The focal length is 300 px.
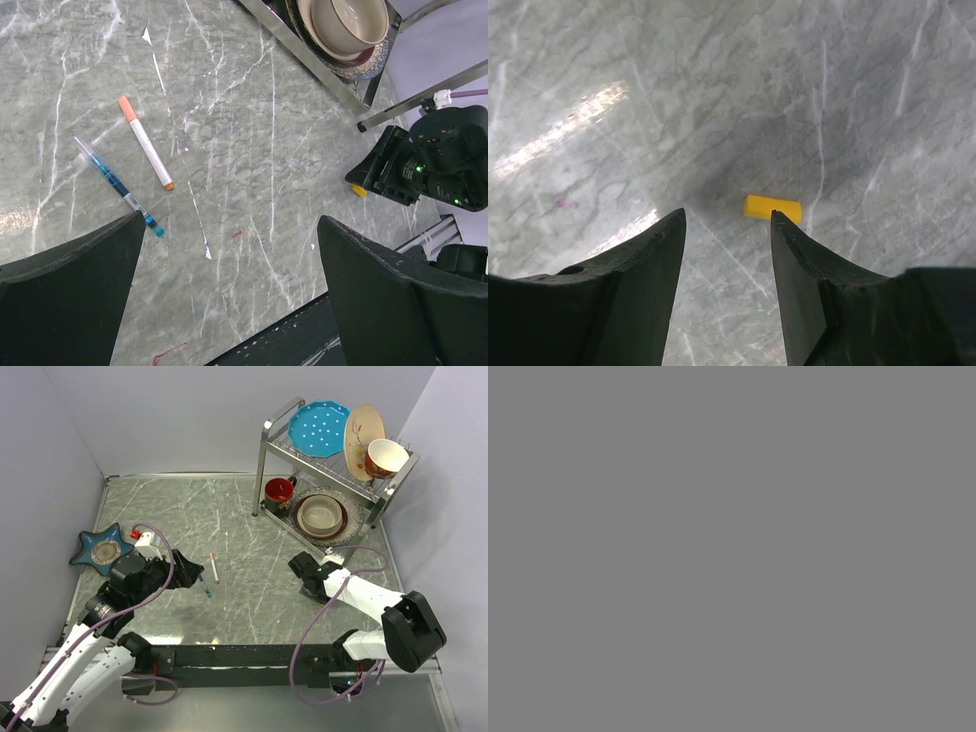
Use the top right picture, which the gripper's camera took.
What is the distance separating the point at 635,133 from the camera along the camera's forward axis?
15.2 centimetres

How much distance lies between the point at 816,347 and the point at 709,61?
12.6cm

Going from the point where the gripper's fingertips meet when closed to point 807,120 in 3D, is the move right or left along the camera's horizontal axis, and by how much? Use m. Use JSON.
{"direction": "right", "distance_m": 0.042}

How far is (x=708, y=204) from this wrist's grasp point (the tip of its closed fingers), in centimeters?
2.3

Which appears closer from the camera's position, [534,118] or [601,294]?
[601,294]

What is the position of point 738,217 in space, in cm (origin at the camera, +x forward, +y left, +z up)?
(17.3, -0.1, -2.1)

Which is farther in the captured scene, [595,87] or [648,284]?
[595,87]

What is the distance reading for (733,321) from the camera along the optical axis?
7.73 inches

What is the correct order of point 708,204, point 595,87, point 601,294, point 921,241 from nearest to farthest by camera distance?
1. point 601,294
2. point 595,87
3. point 708,204
4. point 921,241

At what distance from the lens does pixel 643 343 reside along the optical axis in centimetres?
8.7

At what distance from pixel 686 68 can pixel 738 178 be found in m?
0.062

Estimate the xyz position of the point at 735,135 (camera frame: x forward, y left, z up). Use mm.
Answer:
(157, 1, 24)

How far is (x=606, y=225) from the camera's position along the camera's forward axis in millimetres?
167

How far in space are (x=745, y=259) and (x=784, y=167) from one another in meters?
0.061

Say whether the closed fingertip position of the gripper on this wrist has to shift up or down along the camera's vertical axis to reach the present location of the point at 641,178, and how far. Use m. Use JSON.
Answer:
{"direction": "up", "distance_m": 0.020}

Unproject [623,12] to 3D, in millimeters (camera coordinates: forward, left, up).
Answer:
(134, 52, 76)

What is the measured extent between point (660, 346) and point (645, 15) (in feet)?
0.455

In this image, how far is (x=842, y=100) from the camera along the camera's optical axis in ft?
0.512

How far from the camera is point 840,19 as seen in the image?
144 mm

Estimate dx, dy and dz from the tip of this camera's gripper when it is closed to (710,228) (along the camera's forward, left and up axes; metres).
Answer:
(0.024, 0.010, -0.009)

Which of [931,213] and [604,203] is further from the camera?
[931,213]

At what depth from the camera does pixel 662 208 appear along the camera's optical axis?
0.167m

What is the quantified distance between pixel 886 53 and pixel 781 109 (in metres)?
0.060

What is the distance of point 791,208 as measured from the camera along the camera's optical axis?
0.169 meters

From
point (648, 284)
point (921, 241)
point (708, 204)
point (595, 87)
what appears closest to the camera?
point (648, 284)

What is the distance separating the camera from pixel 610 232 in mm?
168

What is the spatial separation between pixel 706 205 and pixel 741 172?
27 mm
